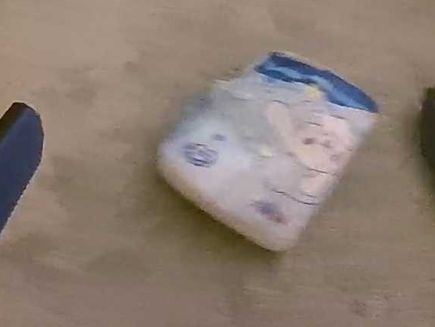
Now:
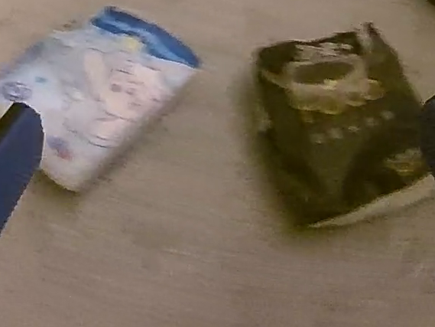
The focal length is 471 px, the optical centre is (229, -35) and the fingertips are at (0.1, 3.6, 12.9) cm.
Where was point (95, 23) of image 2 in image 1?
[260, 70]
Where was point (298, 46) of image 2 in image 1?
out of view
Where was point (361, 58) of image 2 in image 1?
out of view
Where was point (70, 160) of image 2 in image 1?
[281, 222]
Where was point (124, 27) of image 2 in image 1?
[295, 75]
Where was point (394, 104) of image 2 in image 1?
out of view
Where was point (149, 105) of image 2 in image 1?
[346, 155]
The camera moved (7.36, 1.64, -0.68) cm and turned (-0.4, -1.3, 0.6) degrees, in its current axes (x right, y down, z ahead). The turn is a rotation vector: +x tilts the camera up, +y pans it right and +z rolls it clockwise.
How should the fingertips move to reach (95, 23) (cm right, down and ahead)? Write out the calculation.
Same point in image 1: (260, 70)
Lens distortion: small
Corrected for the turn = (260, 70) rotated by (0.4, 1.3, -0.6) degrees = (272, 66)
Disparity in x = 272 - 95 = 177 px
Pixels from centre = 272 - 229 = 43 px
Depth = (focal length * move right - pixels from centre * move ahead) / disparity = (471 * 7.36 - 43 * (-0.68)) / 177 = (3466.56 - (-29.24)) / 177 = 3495.8 / 177 = 19.8 cm
Right of the camera ~ -5.8 cm
Down from the camera ~ 2.5 cm
From the fingertips = (right, down, depth) - fingertips = (-5.8, 2.5, 19.8) - (0.1, 3.6, 12.9) = (-5.9, -1.1, 6.9) cm
Between the fingers? no
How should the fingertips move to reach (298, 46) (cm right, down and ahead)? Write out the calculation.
Same point in image 1: out of view, so can't triangulate
Depth by eye ~ 18.0 cm
Right of the camera = (x - centre x) * depth / focal length = (298 - 229) * 18.0 / 471 = 2.6 cm
Down from the camera = (y - centre y) * depth / focal length = (46 - (-35)) * 18.0 / 471 = 3.1 cm
From the fingertips = (right, down, depth) - fingertips = (2.6, 3.1, 18.0) - (0.1, 3.6, 12.9) = (2.5, -0.5, 5.1) cm
Between the fingers? no
